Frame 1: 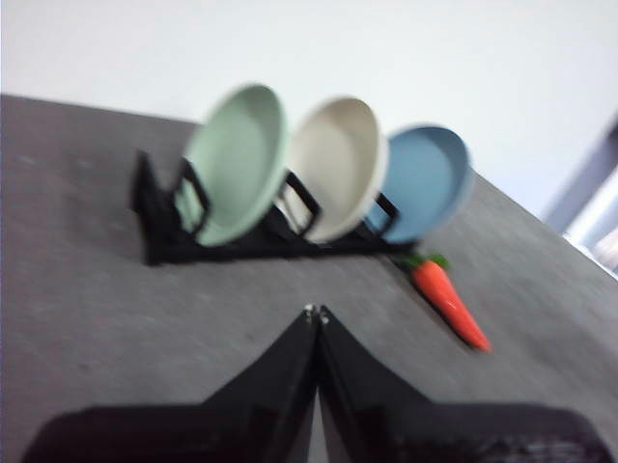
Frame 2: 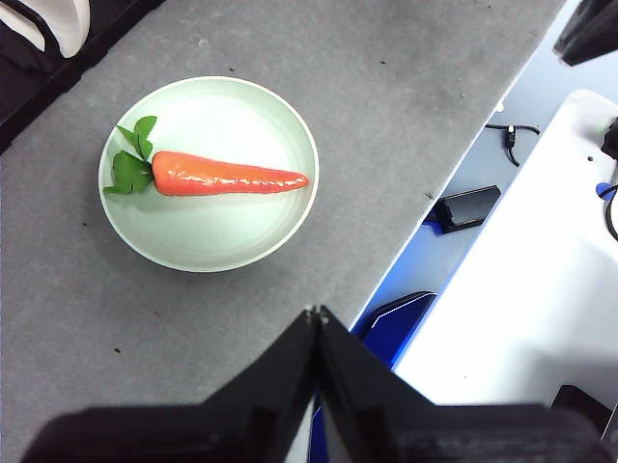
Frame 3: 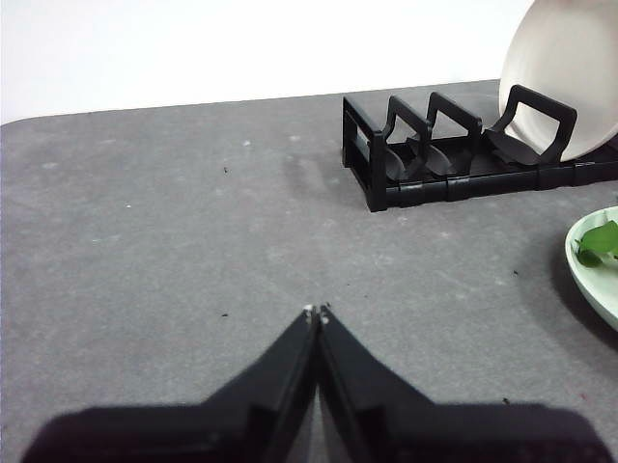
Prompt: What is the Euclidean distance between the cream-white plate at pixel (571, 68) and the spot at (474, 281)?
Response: Measured point to point, the cream-white plate at pixel (571, 68) and the spot at (474, 281) are 28.8 cm apart.

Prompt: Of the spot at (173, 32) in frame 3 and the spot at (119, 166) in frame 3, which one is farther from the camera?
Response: Seen from the camera, of the spot at (119, 166) in frame 3 and the spot at (173, 32) in frame 3 the further one is the spot at (173, 32) in frame 3.

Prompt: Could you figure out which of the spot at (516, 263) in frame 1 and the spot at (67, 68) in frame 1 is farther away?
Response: Between the spot at (516, 263) in frame 1 and the spot at (67, 68) in frame 1, the one lying at greater depth is the spot at (516, 263) in frame 1.

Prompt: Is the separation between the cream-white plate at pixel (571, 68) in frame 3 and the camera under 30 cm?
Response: No

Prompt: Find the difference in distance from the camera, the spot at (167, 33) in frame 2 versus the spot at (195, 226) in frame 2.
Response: From the camera, the spot at (167, 33) in frame 2 is more distant than the spot at (195, 226) in frame 2 by 7.1 cm.

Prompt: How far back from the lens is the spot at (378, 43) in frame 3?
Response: In camera coordinates, the spot at (378, 43) in frame 3 has a depth of 72.5 cm.

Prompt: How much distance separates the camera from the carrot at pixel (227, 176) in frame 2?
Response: From the look of it, the carrot at pixel (227, 176) in frame 2 is 41.0 cm from the camera.

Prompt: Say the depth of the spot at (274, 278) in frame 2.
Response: The spot at (274, 278) in frame 2 lies at roughly 40.6 cm from the camera.

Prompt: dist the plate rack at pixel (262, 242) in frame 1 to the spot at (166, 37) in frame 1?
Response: Taking depth into account, the plate rack at pixel (262, 242) in frame 1 and the spot at (166, 37) in frame 1 are 39.4 cm apart.

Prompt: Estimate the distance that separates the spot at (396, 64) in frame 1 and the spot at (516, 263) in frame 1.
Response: The distance from the spot at (396, 64) in frame 1 to the spot at (516, 263) in frame 1 is 47.4 cm.

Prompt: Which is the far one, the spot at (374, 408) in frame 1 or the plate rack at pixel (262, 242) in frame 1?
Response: Of the spot at (374, 408) in frame 1 and the plate rack at pixel (262, 242) in frame 1, the one with the larger depth is the plate rack at pixel (262, 242) in frame 1.

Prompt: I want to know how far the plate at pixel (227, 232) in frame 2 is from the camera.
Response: The plate at pixel (227, 232) in frame 2 appears at a camera distance of 41.4 cm.

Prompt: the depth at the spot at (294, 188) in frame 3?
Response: Relative to the camera, the spot at (294, 188) in frame 3 sits at a depth of 46.4 cm.

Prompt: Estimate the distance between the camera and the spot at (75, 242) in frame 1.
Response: In camera coordinates, the spot at (75, 242) in frame 1 has a depth of 46.2 cm.

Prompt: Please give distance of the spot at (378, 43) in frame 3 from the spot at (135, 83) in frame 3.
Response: A string stretched from the spot at (378, 43) in frame 3 to the spot at (135, 83) in frame 3 would measure 39.3 cm.

